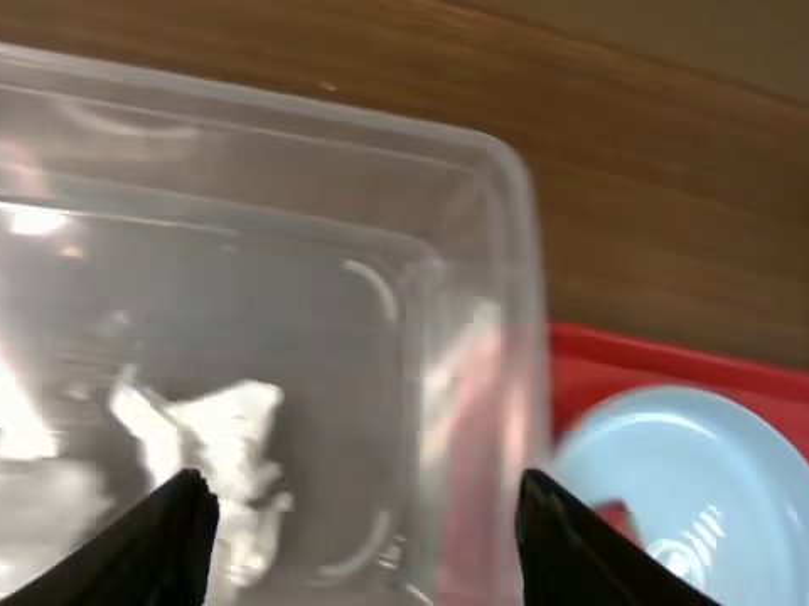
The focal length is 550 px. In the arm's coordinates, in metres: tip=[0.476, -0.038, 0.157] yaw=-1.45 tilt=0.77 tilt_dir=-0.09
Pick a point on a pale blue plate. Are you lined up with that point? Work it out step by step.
Pale blue plate: at (671, 451)
Spot straight below the gripper: (293, 479)
Offset right in the picture ≈ 0.197 m
Offset up in the picture ≈ 0.014 m
Picture right, in the arm's axes = (cos(yaw), sin(yaw)) = (cos(-1.45), sin(-1.45)) = (0.121, -0.993)
Picture up, in the arm's axes = (-sin(yaw), cos(yaw)) = (0.993, 0.121)
Move = offset right * picture right + offset up * picture up = 0.197 * (0.121, -0.993) + 0.014 * (0.993, 0.121) = (0.038, -0.194) m
Goal = tip + move = (0.476, -0.038) + (0.038, -0.194) = (0.514, -0.232) m
Length of the move = sqrt(0.038^2 + (-0.194)^2) = 0.198 m
Lined up (within 0.02 m)? 0.198 >= 0.02, so no
